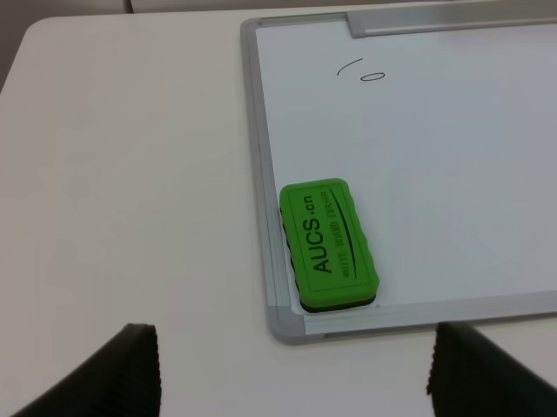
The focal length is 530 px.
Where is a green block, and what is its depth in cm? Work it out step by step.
Position in the image: (337, 278)
Edges: (291, 253), (364, 236)
Size in pixels = sqrt((364 - 291)**2 + (253 - 236)**2) = 75 px
Physical size ~ 5.8 cm
Distance from the camera = focal length * physical size / size in pixels = 530 * 5.8 / 75 = 41.0 cm
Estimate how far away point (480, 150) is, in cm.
49.2
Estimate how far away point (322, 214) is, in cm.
42.1
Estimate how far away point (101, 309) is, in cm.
40.3
